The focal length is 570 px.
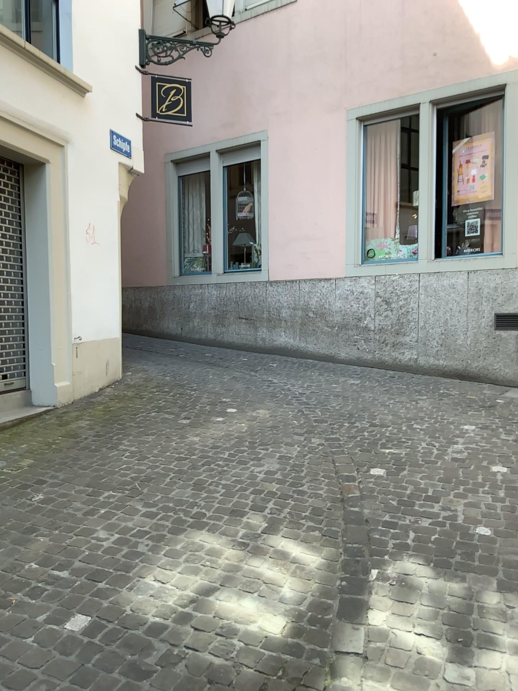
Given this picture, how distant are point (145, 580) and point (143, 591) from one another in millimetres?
79

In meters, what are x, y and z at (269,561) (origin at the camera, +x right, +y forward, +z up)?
(0.04, 2.64, -1.01)

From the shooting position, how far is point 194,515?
3.11 metres

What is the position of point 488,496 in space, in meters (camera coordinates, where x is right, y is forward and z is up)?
(1.31, 3.28, -0.88)

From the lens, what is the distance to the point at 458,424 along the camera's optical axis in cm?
465

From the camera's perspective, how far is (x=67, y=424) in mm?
4750

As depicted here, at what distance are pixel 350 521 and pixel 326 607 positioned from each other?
0.79m

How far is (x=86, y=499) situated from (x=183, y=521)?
2.12 feet

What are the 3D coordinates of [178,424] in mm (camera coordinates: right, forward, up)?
(-681, 4746, -666)

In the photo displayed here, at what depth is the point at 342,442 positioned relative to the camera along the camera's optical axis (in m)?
4.30

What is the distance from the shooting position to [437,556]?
266 centimetres

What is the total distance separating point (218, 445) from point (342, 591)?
1.97 m

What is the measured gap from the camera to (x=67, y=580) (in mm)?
2467

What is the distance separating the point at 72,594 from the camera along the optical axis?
93.3 inches

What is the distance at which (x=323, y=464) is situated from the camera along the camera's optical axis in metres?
3.88

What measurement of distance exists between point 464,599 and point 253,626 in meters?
0.87

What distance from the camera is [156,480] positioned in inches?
141
